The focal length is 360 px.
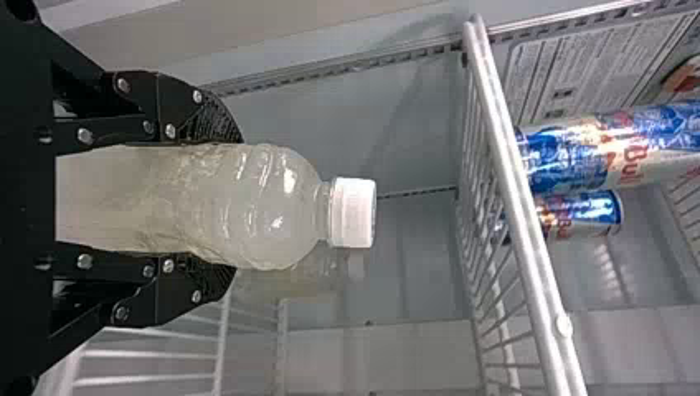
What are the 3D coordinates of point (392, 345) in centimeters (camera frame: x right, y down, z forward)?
(5.0, 20.7, 49.5)

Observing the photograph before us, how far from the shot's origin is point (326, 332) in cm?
52.2

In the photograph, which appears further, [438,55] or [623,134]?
[438,55]

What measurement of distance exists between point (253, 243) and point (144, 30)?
0.797 feet

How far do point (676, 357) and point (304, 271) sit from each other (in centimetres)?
44.4

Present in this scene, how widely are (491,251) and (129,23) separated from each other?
364 millimetres

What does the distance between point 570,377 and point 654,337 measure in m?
0.391

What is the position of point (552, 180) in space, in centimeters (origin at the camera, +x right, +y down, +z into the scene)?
(13.2, -1.1, 23.9)

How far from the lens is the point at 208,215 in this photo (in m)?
0.137

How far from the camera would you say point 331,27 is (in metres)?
0.285

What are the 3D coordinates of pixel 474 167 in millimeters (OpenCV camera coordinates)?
(122, -30, 368)

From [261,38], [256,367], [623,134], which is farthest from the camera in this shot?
[256,367]

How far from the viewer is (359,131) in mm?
413

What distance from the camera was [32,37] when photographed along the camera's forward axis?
3.17 inches

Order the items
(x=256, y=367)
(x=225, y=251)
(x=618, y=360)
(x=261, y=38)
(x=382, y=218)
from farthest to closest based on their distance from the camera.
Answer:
(x=382, y=218) > (x=256, y=367) > (x=618, y=360) > (x=261, y=38) > (x=225, y=251)

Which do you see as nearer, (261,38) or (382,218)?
(261,38)

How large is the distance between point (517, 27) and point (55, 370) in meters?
0.401

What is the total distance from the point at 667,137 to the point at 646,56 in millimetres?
159

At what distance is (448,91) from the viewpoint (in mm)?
358

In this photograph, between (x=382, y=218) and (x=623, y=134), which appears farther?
(x=382, y=218)

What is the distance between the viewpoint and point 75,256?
0.099 meters

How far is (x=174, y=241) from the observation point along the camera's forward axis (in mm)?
143

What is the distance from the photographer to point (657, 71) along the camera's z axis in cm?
34.5
